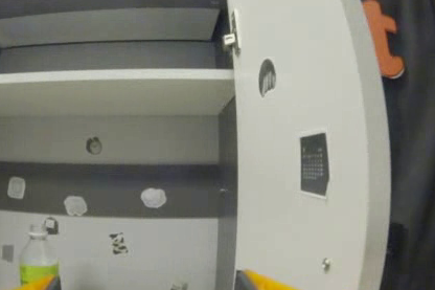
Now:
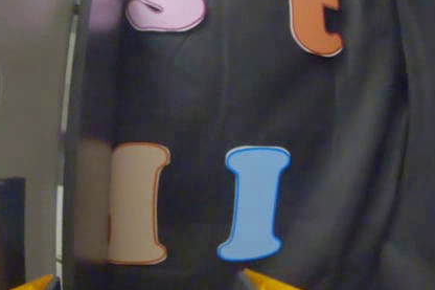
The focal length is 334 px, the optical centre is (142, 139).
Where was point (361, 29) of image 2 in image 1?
[416, 51]
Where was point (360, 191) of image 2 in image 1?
[425, 198]
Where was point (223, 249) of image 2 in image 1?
hidden
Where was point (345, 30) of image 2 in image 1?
[404, 53]
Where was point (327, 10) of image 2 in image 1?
[389, 34]
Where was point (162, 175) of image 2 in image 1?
hidden
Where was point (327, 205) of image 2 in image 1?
[400, 213]
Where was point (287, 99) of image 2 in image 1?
hidden
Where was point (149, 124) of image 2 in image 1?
hidden
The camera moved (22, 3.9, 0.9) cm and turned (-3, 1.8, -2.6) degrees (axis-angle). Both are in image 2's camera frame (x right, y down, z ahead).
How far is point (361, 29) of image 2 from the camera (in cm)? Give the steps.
Match in image 1: (416, 51)
Lens distortion: too large to triangulate
Estimated depth ≈ 72.9 cm
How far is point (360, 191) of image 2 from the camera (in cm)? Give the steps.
Match in image 1: (425, 198)
Lens distortion: too large to triangulate
Estimated depth ≈ 70.1 cm
